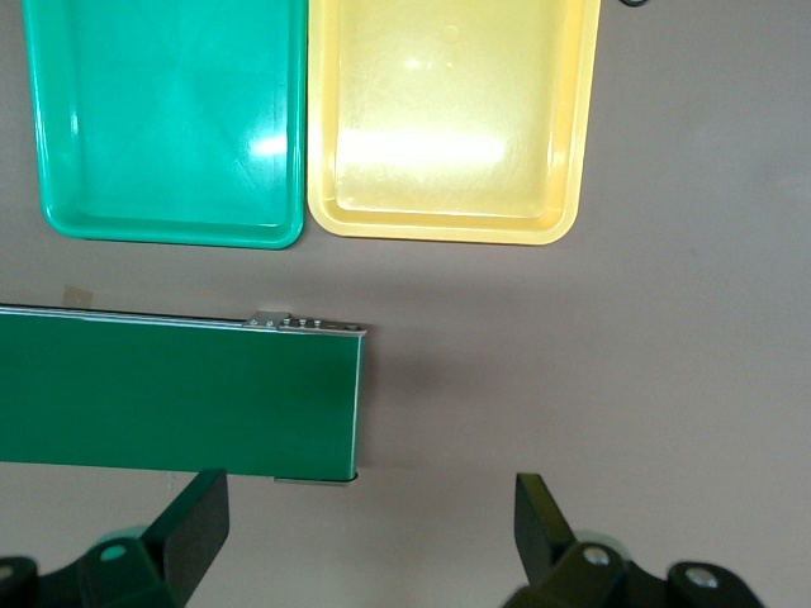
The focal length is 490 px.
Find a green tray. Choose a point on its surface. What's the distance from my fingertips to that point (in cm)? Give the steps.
Where the fingertips would meet: pixel (376, 484), depth ≈ 16.4 cm
Green tray: pixel (167, 100), depth ≈ 47.8 cm
Ahead = object depth - fingertip depth = 47.8 - 16.4 = 31.4 cm
Right of the fingertips ≈ -22.6 cm
Down from the fingertips ≈ -26.2 cm
Straight-line distance = sqrt(ahead^2 + right^2 + down^2) = sqrt(31.4^2 + (-22.6)^2 + (-26.2)^2) = 46.7 cm
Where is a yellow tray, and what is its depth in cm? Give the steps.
Location: (449, 110)
Opposite edges: (309, 122), (586, 122)
Size in the image = 586 - 309 = 277 px
True size ≈ 26.3 cm
Distance = focal length * true size / size in the image = 490 * 26.3 / 277 = 46.5 cm
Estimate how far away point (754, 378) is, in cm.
55.2
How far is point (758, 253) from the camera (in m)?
0.523
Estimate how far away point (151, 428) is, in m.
0.470
